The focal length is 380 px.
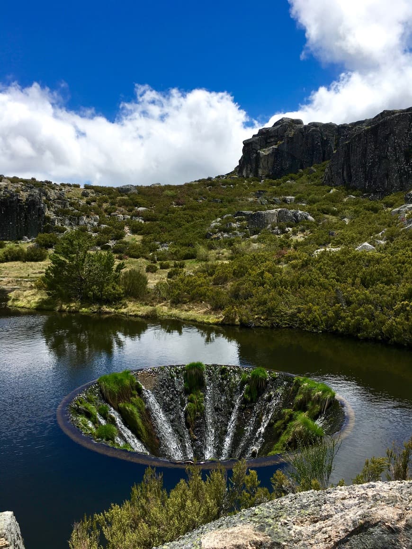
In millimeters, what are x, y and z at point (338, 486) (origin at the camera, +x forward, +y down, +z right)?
(6598, 3640, 2273)

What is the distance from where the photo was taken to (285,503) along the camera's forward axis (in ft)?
19.5

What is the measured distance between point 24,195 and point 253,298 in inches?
1748

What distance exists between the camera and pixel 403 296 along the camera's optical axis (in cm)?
2428

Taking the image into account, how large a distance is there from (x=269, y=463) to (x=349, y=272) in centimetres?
2186

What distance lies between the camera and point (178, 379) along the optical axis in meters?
17.2

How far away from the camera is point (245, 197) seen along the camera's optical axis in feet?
252

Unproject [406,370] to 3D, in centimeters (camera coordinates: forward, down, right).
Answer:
(1897, 474, 988)

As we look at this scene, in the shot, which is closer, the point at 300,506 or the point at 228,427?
the point at 300,506

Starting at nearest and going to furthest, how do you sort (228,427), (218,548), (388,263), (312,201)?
1. (218,548)
2. (228,427)
3. (388,263)
4. (312,201)

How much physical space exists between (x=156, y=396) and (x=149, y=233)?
1789 inches

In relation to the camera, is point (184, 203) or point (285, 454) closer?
point (285, 454)

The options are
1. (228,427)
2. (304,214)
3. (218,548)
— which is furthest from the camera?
(304,214)

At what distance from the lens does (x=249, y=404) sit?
1623 cm

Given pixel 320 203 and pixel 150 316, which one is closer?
pixel 150 316

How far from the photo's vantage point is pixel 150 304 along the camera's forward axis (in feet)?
112

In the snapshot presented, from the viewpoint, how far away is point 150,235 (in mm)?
58312

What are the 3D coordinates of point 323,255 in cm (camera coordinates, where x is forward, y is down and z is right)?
(3484, -170, 1067)

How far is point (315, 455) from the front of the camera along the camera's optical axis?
8680mm

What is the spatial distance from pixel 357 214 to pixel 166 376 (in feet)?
143

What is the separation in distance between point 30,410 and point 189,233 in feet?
147

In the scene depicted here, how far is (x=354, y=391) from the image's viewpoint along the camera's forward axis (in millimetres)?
16250

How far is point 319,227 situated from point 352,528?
4778 centimetres
